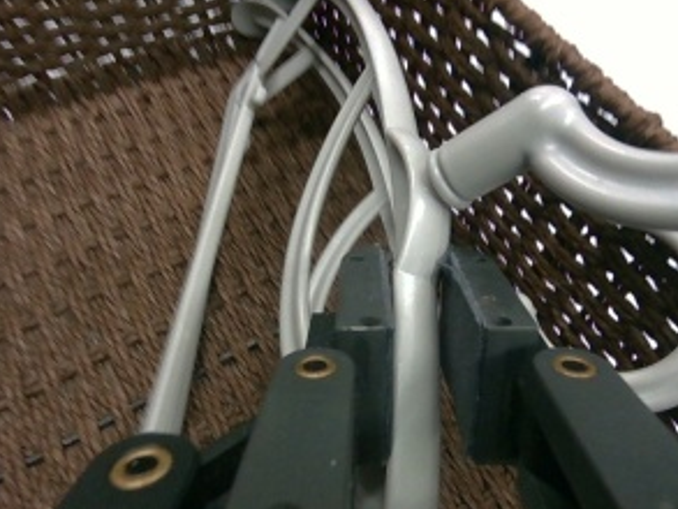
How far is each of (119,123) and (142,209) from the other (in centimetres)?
5.6

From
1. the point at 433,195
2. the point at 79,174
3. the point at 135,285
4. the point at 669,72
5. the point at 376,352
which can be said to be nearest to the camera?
the point at 376,352

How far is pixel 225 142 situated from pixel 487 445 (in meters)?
0.217

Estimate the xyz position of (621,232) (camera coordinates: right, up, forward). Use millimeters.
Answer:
(91, 7, 155)

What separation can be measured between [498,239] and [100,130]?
0.665ft

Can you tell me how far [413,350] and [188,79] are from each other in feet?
0.809

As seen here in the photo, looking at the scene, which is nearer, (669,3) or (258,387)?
(258,387)

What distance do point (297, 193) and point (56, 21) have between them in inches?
5.61

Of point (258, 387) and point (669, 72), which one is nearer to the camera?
point (258, 387)

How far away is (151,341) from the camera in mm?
210

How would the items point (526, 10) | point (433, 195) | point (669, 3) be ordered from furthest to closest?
point (669, 3) > point (526, 10) > point (433, 195)

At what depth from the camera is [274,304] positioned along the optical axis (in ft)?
0.733

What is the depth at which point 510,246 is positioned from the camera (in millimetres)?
209

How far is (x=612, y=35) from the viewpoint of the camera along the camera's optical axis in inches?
14.49

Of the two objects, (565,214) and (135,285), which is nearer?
(565,214)

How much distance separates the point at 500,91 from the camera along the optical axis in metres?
0.176

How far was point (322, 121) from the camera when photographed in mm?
280

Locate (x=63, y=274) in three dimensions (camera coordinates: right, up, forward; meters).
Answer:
(-0.116, -0.008, 0.221)

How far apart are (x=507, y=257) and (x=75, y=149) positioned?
213mm

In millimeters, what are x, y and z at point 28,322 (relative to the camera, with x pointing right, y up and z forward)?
(-124, -27, 209)

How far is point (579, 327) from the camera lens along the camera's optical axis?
0.186 metres

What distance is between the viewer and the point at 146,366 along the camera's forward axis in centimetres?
20.4

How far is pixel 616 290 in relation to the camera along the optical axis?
0.541 ft
